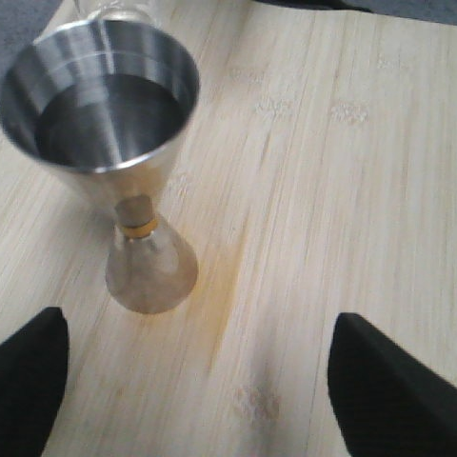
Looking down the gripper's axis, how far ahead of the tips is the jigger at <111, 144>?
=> roughly 1 inch
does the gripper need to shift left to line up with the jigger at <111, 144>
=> yes
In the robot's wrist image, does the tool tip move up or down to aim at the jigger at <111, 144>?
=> up
